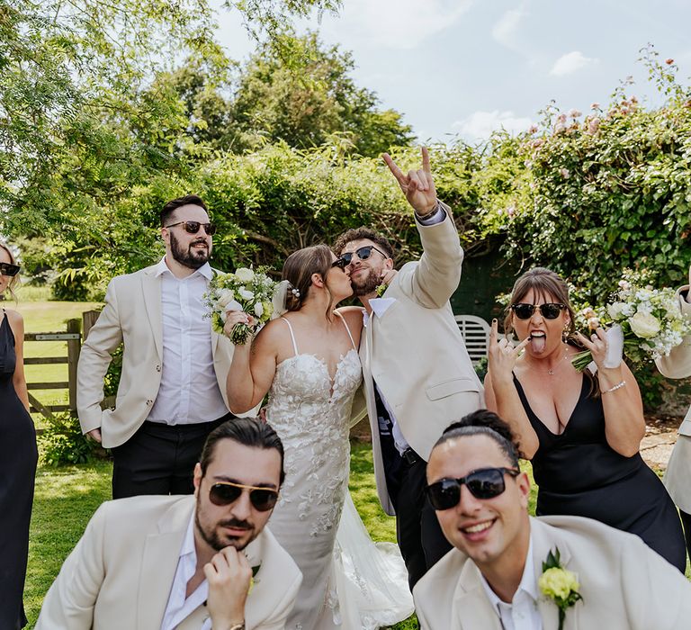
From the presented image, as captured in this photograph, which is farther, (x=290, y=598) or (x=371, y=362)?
(x=371, y=362)

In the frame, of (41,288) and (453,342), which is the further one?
(41,288)

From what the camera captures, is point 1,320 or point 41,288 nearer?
point 1,320

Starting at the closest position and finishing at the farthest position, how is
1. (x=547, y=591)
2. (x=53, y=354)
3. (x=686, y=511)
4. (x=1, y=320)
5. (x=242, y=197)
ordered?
(x=547, y=591), (x=686, y=511), (x=1, y=320), (x=242, y=197), (x=53, y=354)

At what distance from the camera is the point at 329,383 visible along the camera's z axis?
370cm

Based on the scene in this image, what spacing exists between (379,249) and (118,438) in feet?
6.61

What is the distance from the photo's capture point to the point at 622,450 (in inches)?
122

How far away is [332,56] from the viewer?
31.1 meters

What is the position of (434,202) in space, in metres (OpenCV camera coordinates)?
(0.43, -0.54, 3.13)

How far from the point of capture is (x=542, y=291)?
3375 millimetres

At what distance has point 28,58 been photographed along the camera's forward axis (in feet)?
20.1

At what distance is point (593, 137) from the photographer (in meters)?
8.22

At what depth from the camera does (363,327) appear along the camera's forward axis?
13.1 feet

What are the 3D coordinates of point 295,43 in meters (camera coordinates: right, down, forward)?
(-0.70, -3.83, 9.17)

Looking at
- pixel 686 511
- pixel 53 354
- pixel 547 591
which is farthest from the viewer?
pixel 53 354

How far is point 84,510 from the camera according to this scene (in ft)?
21.6

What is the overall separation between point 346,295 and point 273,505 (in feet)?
5.79

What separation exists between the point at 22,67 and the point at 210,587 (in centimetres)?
621

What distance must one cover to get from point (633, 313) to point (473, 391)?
0.89m

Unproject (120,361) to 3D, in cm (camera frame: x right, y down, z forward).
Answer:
(-291, 60, 838)

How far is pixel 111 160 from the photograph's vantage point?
6316 mm

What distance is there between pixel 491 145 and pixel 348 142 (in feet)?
7.55

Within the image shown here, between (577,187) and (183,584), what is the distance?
7.70 meters
